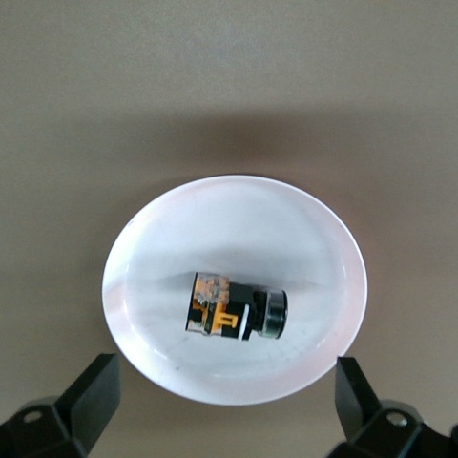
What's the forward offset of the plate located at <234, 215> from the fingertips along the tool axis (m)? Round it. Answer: 0.10 meters along the approach axis.
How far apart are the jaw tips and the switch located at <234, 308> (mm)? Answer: Approximately 80 millimeters.
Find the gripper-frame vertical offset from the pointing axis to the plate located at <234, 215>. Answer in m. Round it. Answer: It's 0.06 meters up in the gripper's frame.
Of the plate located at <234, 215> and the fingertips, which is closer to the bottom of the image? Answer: The fingertips are closer to the bottom edge than the plate located at <234, 215>.
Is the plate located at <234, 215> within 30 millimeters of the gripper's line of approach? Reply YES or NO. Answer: NO
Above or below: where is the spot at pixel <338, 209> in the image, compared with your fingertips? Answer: The spot at pixel <338, 209> appears above the fingertips in the image.
